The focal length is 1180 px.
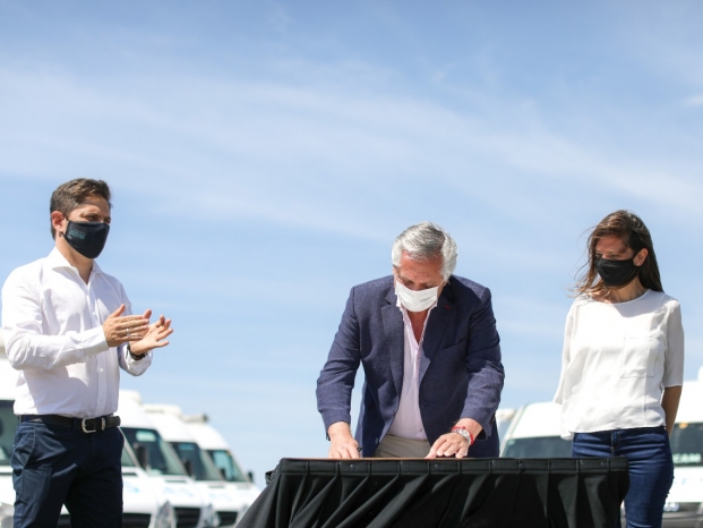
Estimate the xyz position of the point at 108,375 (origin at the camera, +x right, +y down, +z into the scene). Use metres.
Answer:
(-1.14, 0.52, 5.54)

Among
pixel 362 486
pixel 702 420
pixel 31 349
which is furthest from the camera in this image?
pixel 702 420

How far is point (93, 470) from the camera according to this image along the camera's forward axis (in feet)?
17.6

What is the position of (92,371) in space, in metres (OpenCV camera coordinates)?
(-1.19, 0.49, 5.44)

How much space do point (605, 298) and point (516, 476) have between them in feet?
5.53

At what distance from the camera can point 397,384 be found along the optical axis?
5.18m

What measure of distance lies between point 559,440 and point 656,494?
27.7 ft

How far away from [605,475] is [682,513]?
8.13 metres

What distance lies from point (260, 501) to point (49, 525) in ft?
5.23

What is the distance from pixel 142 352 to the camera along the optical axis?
5531 mm

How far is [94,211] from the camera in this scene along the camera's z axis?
18.1 ft

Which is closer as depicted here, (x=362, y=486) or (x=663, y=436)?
(x=362, y=486)

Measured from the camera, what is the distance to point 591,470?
13.6ft

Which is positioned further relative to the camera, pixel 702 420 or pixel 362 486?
pixel 702 420

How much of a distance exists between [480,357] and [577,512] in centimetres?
119

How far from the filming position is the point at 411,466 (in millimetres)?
4123

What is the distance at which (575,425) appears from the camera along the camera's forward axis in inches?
214

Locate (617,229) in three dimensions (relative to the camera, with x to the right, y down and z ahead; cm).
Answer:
(124, -16, 549)

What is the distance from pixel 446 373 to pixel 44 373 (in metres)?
1.80

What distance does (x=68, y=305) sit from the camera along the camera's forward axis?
547 cm

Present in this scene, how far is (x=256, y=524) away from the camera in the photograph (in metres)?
4.05

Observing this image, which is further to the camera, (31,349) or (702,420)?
(702,420)

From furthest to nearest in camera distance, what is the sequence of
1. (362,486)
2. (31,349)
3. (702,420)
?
(702,420)
(31,349)
(362,486)
